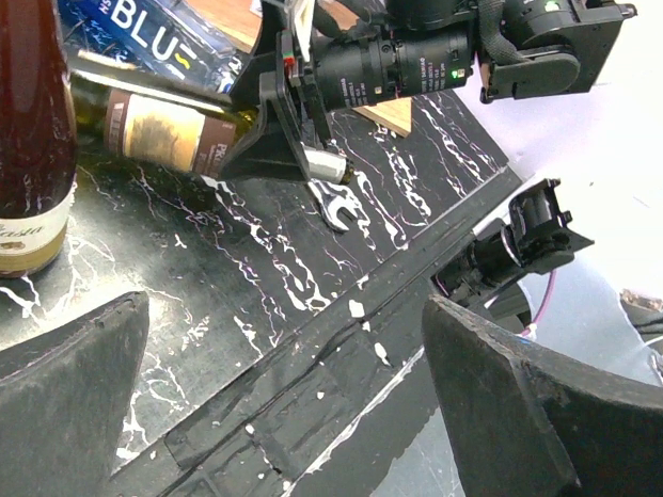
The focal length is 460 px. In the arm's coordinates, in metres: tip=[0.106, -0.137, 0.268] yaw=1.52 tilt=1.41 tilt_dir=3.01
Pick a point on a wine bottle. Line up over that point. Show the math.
Wine bottle: pixel (164, 123)
Where the gripper would land: (127, 414)
Gap right in the picture ~ -0.024 m, ignoring height (the point only appears right of the landing spot because of the viewpoint)
Gap up in the picture ~ 0.206 m
Picture right, in the arm's axes = (cos(yaw), sin(yaw)) = (cos(1.52), sin(1.52)) = (0.051, 0.999)
Picture up, in the arm's axes = (-sin(yaw), cos(yaw)) = (-0.999, 0.051)
Move = gap right * picture right + gap up * picture up = -0.024 * (0.051, 0.999) + 0.206 * (-0.999, 0.051) = (-0.207, -0.013) m
Goal = tip + move = (0.106, -0.137) + (-0.207, -0.013) = (-0.101, -0.150) m
Length of the move = sqrt((-0.207)**2 + (-0.013)**2) = 0.207 m
Lined up already (within 0.02 m)? 0.207 >= 0.02, so no
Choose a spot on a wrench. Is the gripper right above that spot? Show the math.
Wrench: pixel (334, 203)
Where the gripper would land: (127, 414)
Gap right in the picture ~ 0.192 m
Gap up in the picture ~ 0.249 m
Picture right, in the arm's axes = (cos(yaw), sin(yaw)) = (cos(1.52), sin(1.52)) = (0.051, 0.999)
Picture up, in the arm's axes = (-sin(yaw), cos(yaw)) = (-0.999, 0.051)
Move = gap right * picture right + gap up * picture up = 0.192 * (0.051, 0.999) + 0.249 * (-0.999, 0.051) = (-0.239, 0.205) m
Goal = tip + move = (0.106, -0.137) + (-0.239, 0.205) = (-0.133, 0.068) m
Length of the move = sqrt((-0.239)**2 + 0.205**2) = 0.315 m
Lined up (within 0.02 m)? 0.315 >= 0.02, so no
